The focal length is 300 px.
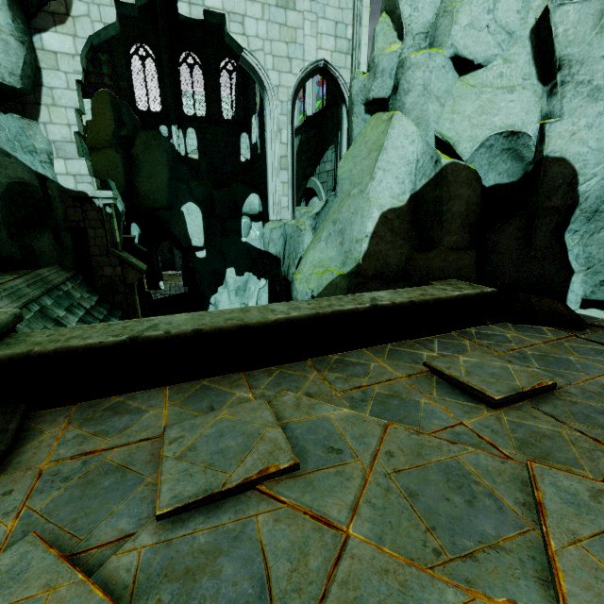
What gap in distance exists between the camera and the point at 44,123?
7883 mm

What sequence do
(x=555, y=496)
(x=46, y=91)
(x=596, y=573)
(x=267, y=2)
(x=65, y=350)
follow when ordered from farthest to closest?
(x=267, y=2), (x=46, y=91), (x=65, y=350), (x=555, y=496), (x=596, y=573)

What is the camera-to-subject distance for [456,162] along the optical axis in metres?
5.91

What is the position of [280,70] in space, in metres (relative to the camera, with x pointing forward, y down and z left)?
(9.63, -7.39, 0.68)

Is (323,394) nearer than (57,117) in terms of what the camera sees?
Yes

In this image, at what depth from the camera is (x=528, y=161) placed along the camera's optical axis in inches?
232

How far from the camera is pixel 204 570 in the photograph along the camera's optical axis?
70.2 inches

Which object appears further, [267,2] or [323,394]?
[267,2]

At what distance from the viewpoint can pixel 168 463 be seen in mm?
2477

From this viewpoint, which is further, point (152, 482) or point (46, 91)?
point (46, 91)

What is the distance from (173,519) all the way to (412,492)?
173 cm

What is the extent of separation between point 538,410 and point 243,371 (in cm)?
345

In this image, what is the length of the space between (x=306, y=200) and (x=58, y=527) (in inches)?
608

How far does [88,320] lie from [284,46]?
391 inches

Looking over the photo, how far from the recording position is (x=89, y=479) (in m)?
2.43

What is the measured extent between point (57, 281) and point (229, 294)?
15.6m

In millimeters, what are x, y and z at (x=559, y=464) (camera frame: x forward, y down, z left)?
(2551, 1375, -2172)

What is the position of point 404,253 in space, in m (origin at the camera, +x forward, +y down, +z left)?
(6.22, -1.00, -2.11)

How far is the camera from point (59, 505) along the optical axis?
2.21 meters

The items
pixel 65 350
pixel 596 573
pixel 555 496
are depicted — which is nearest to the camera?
pixel 596 573

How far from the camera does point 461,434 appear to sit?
9.60 ft

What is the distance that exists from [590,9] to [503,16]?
4.25 feet

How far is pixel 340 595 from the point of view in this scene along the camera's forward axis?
1627 mm
